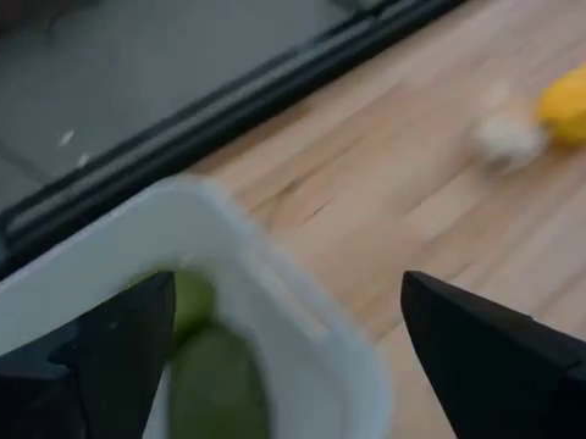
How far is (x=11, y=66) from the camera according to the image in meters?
1.768

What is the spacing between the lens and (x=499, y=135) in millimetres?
256

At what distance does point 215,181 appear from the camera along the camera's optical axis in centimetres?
28.8

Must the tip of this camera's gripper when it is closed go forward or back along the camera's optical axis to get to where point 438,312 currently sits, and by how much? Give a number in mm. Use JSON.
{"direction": "back", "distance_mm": 20}

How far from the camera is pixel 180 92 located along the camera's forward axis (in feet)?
5.243

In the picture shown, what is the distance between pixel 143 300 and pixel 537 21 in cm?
42.9

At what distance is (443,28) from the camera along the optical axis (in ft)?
1.235

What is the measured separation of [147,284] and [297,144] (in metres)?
0.228

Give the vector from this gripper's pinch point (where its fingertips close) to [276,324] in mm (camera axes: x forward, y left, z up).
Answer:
(113, 10, -40)

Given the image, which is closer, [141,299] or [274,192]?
[141,299]

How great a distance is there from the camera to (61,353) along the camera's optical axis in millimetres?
60

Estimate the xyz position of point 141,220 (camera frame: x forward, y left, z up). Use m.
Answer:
(0.179, 0.071, 0.000)

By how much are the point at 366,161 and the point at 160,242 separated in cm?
16.4

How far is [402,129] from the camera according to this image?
30.7cm

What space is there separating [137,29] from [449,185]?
2039 millimetres

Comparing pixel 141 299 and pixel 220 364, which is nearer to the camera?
pixel 141 299

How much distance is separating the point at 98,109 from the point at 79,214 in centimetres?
153.2

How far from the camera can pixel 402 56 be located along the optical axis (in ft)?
1.173

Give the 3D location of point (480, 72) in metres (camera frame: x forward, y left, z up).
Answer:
(0.339, -0.153, 0.121)

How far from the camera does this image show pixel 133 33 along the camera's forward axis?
6.105 feet

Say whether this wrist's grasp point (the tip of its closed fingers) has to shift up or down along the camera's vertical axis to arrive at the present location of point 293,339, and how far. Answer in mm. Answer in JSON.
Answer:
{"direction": "down", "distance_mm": 46}

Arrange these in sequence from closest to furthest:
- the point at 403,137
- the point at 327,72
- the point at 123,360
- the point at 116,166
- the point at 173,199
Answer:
the point at 123,360
the point at 173,199
the point at 116,166
the point at 403,137
the point at 327,72

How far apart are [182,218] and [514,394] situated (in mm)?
153

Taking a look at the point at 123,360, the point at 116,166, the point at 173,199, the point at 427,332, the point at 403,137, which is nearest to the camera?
the point at 123,360

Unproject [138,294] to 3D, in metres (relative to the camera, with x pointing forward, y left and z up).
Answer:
(0.086, 0.035, -0.017)

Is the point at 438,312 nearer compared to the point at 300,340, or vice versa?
the point at 438,312

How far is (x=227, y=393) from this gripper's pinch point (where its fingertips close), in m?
0.108
